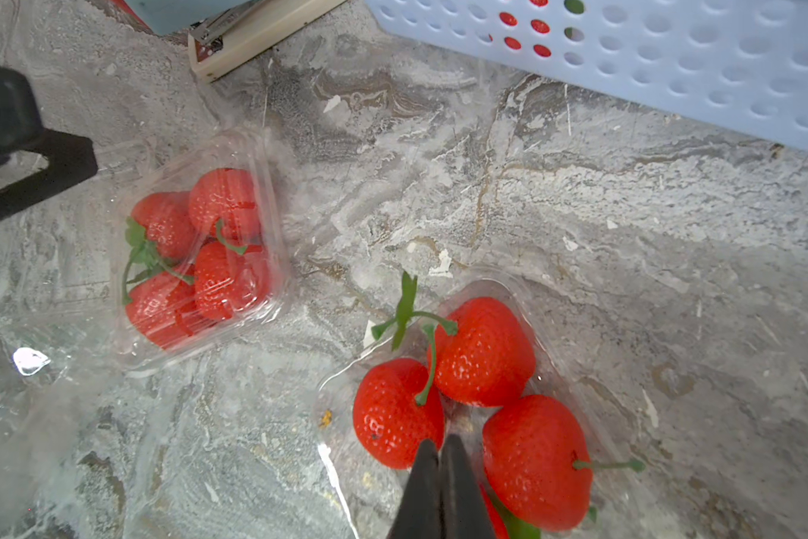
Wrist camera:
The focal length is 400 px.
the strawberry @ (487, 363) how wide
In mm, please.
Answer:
Around 38 mm
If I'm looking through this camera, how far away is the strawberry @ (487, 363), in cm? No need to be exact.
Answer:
Around 15 cm
